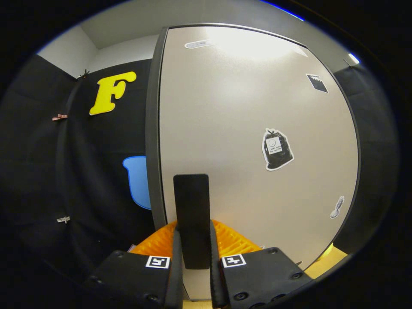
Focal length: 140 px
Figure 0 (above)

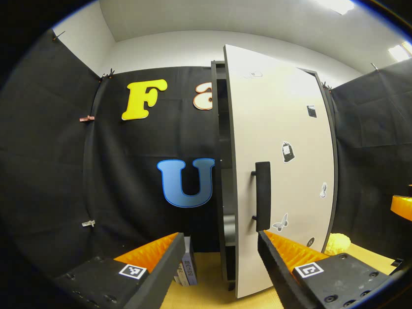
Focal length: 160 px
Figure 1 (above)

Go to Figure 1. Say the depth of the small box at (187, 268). about 44.4 cm
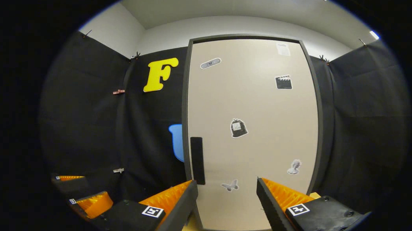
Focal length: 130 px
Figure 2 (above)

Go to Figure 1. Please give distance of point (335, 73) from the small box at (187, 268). about 200.2 cm
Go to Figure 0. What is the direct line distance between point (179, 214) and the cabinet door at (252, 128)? about 14.4 cm
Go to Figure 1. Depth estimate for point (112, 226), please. about 75.9 cm
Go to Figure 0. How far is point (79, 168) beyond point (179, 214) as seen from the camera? about 34.3 cm
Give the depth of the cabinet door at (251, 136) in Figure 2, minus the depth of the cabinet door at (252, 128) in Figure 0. 7.2 cm
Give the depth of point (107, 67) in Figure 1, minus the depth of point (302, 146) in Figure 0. 68.6 cm
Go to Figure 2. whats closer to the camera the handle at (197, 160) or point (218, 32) the handle at (197, 160)
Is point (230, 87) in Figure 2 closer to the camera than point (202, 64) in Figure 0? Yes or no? no
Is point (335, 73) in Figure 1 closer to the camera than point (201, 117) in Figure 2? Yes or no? no
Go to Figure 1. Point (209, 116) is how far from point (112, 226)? about 97.5 cm
